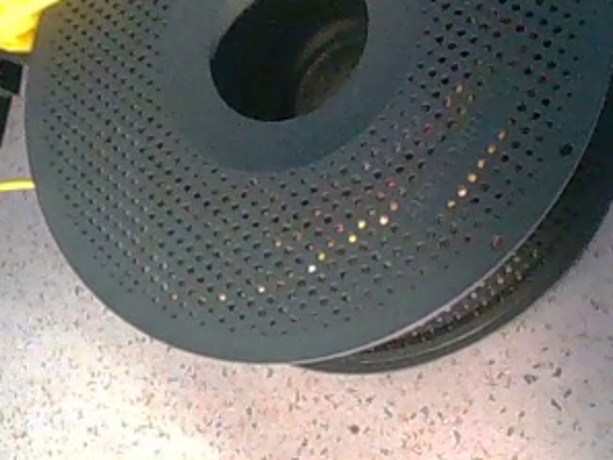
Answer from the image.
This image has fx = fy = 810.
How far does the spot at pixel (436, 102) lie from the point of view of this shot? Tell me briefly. About 0.217 meters.
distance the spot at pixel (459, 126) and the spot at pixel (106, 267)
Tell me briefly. Just about 0.118 meters.
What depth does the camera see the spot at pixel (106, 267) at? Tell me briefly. Maybe 0.258 meters.
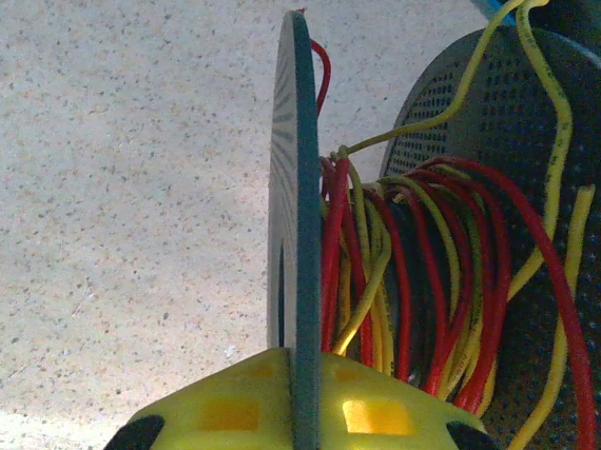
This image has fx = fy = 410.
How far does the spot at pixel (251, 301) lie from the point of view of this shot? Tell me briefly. About 0.344 meters.
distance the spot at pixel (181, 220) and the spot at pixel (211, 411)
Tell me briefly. Just about 0.252 meters.
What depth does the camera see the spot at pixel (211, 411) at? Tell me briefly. Maybe 0.068 meters.
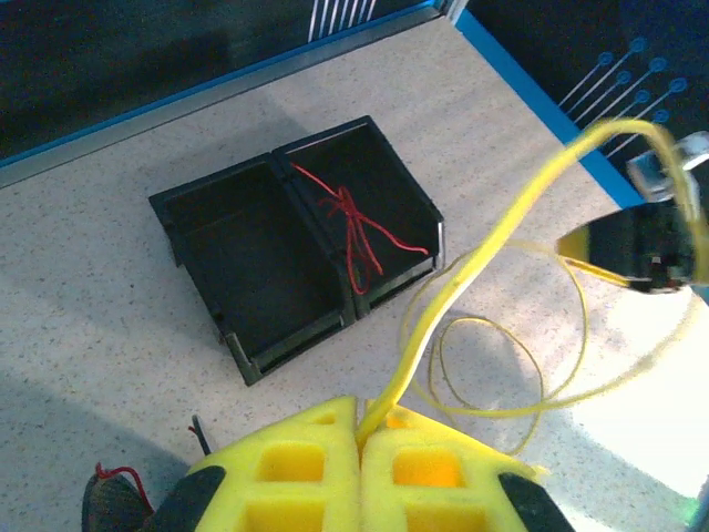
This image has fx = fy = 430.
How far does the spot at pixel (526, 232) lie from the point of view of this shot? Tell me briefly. About 0.564 meters.
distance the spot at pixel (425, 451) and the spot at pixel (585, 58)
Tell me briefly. Just about 0.718 meters.
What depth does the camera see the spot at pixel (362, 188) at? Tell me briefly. Maybe 0.499 meters.
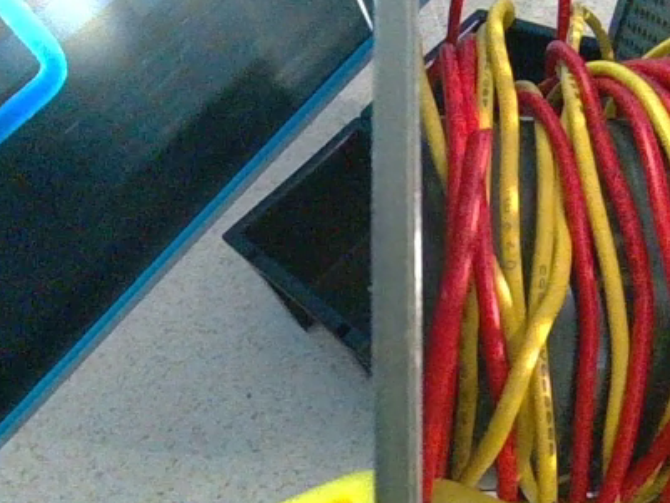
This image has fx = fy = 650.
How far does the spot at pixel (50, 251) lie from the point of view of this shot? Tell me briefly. About 0.513 meters.
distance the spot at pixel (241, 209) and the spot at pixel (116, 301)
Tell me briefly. Just about 0.130 meters.
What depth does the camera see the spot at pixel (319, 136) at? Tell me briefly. Maybe 0.573 meters.
